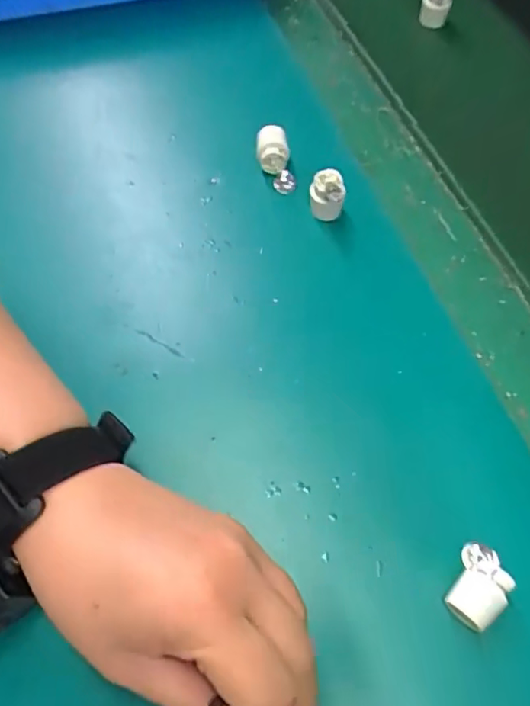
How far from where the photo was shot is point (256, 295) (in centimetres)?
35.3

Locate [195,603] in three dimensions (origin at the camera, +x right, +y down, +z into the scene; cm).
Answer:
(-2.4, 8.7, 19.8)

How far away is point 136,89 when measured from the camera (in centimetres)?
45.8

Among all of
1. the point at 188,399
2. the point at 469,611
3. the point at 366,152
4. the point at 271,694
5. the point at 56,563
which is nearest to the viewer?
the point at 271,694

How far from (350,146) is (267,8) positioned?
0.502 feet

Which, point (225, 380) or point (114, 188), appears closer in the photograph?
point (225, 380)

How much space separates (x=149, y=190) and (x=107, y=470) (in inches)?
8.63

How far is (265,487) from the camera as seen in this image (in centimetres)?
30.0

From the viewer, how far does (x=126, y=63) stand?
480mm

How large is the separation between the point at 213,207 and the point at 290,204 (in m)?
0.05

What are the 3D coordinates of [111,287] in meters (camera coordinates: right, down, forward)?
(-0.094, -0.040, 0.354)

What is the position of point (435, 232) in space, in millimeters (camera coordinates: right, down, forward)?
(109, -78, 374)

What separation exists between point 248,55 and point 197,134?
8.5cm

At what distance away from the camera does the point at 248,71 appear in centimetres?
43.7

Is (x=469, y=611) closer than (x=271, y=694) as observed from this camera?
No

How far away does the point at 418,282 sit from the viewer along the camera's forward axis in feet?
1.16

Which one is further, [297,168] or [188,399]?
[297,168]

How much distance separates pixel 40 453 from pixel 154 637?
0.09m

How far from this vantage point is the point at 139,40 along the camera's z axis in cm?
48.8

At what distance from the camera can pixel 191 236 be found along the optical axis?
0.38m

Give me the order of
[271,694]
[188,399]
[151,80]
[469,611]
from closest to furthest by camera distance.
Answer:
1. [271,694]
2. [469,611]
3. [188,399]
4. [151,80]

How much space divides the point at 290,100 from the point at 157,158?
108mm

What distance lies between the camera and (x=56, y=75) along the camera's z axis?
476 mm
